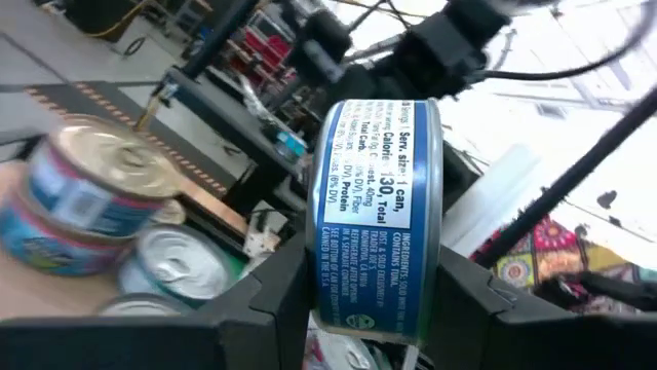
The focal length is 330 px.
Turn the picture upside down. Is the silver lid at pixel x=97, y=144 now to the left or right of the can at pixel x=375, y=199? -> Right
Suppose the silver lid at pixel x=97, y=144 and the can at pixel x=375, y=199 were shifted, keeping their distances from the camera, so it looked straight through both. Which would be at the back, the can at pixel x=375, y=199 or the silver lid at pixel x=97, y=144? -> The silver lid
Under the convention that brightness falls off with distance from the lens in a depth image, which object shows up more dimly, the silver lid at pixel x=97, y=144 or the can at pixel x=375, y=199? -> The silver lid
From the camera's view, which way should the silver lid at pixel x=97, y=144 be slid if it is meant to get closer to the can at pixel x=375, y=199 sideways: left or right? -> Right
